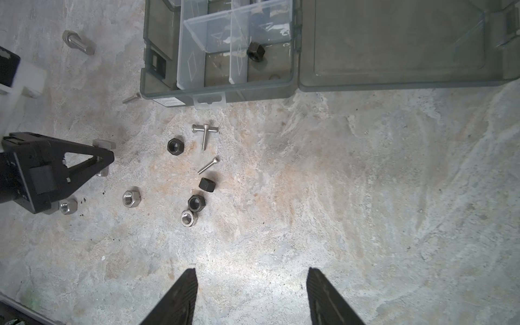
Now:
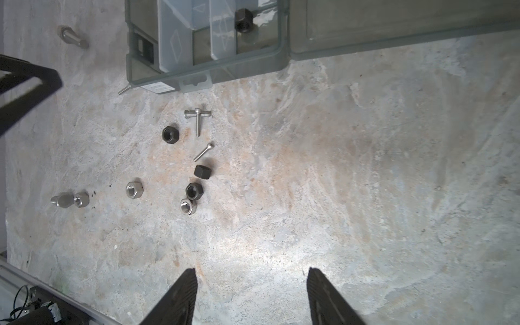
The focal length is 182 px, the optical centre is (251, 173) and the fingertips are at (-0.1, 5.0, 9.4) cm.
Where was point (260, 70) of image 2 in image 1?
[269, 96]
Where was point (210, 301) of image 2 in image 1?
[206, 316]
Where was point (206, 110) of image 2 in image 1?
[214, 126]
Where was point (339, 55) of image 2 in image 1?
[339, 91]
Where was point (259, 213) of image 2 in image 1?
[260, 227]
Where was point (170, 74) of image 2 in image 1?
[186, 91]
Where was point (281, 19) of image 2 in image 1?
[294, 56]
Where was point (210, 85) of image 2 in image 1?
[223, 105]
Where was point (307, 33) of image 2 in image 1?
[314, 70]
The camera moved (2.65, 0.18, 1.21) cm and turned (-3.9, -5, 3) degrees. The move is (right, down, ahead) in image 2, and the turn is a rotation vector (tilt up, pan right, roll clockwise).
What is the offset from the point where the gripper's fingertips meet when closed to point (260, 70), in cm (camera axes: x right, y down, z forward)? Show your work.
In image 1: (269, 96)
Lens distortion: small
Without the rotation = (269, 96) rotated by (3.9, 5, -3) degrees = (281, 79)
Parallax in x = 281 - 260 = 21 px
Pixels from centre = 281 - 251 = 30 px
Depth = (focal length * move right - pixels from centre * move ahead) / parallax = (182 * 2.65 - 30 * 1.21) / 21 = (482.3 - 36.3) / 21 = 446 / 21 = 21.2 cm
Right of the camera: about 1.1 cm
Down from the camera: about -11.2 cm
From the fingertips = (right, down, depth) - fingertips = (1.1, -11.2, 21.2) - (-0.1, 5.0, 9.4) = (1.2, -16.2, 11.8) cm
Between the fingers? no
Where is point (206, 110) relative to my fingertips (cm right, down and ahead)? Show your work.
In image 1: (214, 126)
Lens distortion: small
Without the rotation = (214, 126) rotated by (3.9, 5, -3) degrees = (227, 115)
Parallax in x = 227 - 206 = 21 px
Pixels from centre = 227 - 251 = -24 px
Depth = (focal length * move right - pixels from centre * move ahead) / parallax = (182 * 2.65 - (-24) * 1.21) / 21 = (482.3 - (-29.04)) / 21 = 511.34 / 21 = 24.3 cm
Right of the camera: about -5.9 cm
Down from the camera: about -7.9 cm
From the fingertips = (right, down, depth) - fingertips = (-5.9, -7.9, 24.3) - (-0.1, 5.0, 9.4) = (-5.8, -12.9, 14.9) cm
Between the fingers? no
